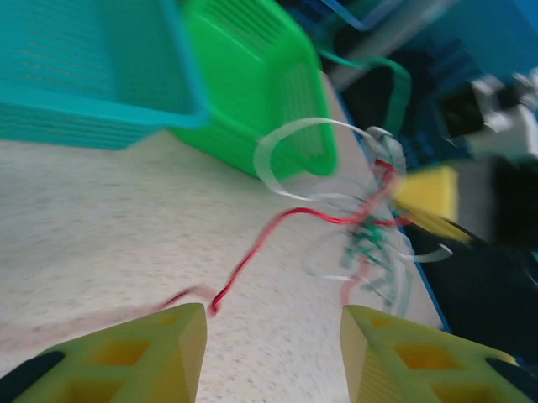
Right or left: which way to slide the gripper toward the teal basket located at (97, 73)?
left
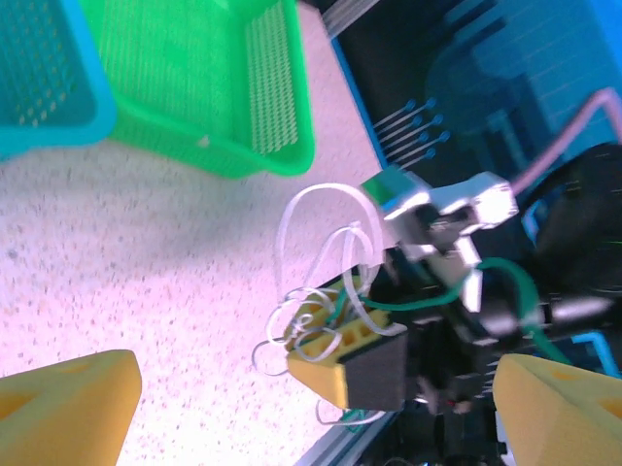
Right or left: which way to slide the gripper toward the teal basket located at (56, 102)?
left
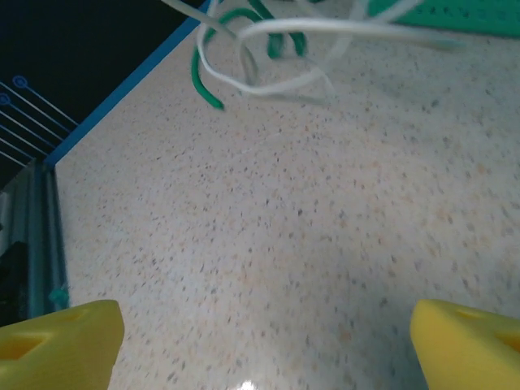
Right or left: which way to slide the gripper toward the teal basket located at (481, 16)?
right
